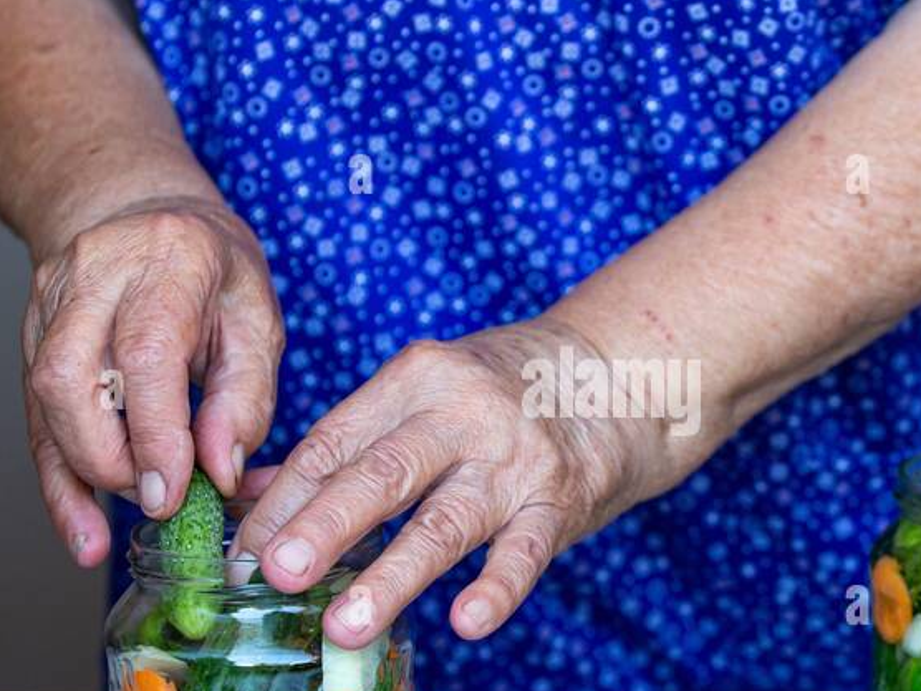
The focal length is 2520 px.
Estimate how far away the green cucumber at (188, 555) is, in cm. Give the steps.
Edge pixels: (198, 472), (186, 639)
Actual span: about 7.9 cm
Apparent span = sqrt((198 - 186)^2 + (639 - 472)^2) = 167 px
Depth = focal length * actual span / apparent span = 2520 * 7.9 / 167 = 119.2 cm
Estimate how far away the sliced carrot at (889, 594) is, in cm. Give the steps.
Edge pixels: (885, 554), (894, 644)
Actual span: about 4.7 cm
Apparent span = sqrt((894 - 885)^2 + (644 - 554)^2) = 90 px
Depth = focal length * actual span / apparent span = 2520 * 4.7 / 90 = 131.6 cm
